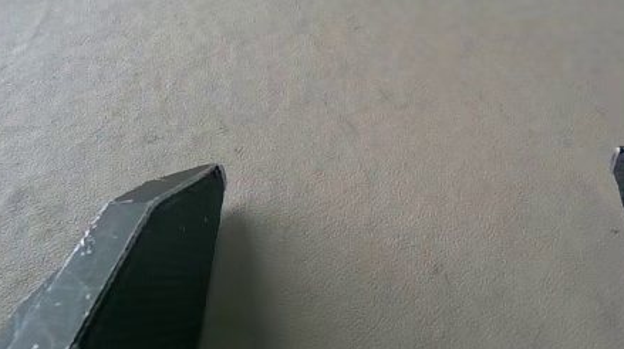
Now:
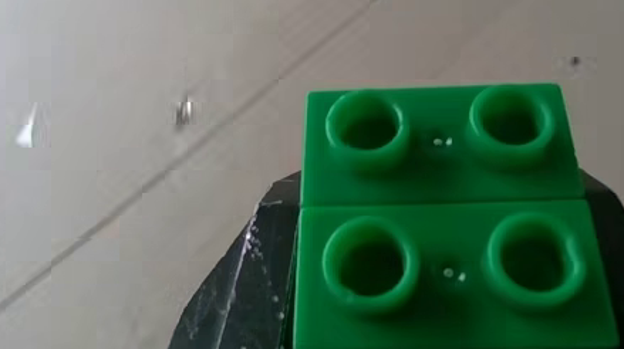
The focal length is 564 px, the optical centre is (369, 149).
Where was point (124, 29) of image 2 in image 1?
out of view
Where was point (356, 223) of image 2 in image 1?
out of view
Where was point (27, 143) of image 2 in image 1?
out of view
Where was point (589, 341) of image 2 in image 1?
on the gripper
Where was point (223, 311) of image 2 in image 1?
on the gripper
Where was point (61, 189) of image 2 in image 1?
out of view
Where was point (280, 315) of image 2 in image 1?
on the gripper
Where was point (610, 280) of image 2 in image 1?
on the gripper
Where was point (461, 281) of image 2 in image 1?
out of view
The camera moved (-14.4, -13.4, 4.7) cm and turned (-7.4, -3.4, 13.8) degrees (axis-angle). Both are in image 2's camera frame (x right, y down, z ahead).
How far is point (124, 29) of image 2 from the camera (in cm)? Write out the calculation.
Match in image 1: out of view, so can't triangulate
Depth by eye: about 20.7 cm
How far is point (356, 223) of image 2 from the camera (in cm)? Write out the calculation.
Match in image 1: out of view, so can't triangulate
Depth by eye: about 6.4 cm
